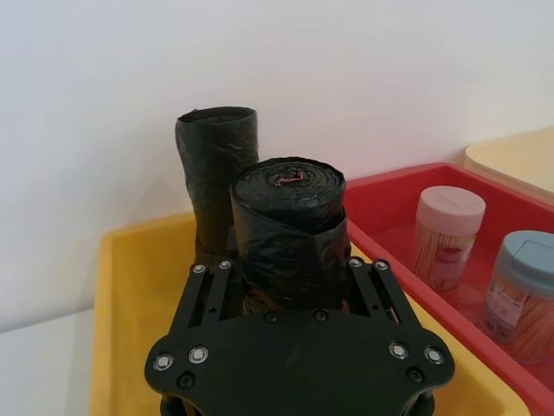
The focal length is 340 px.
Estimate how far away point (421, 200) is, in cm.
30.2
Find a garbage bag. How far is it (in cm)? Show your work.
Location: (293, 246)
Edges: (236, 239), (346, 230)
Span in pixels = sqrt((346 - 236)^2 + (239 - 230)^2) = 110 px
True span: about 4.6 cm
Depth = focal length * true span / span in pixels = 340 * 4.6 / 110 = 14.2 cm
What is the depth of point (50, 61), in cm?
21.7
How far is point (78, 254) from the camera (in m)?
0.286
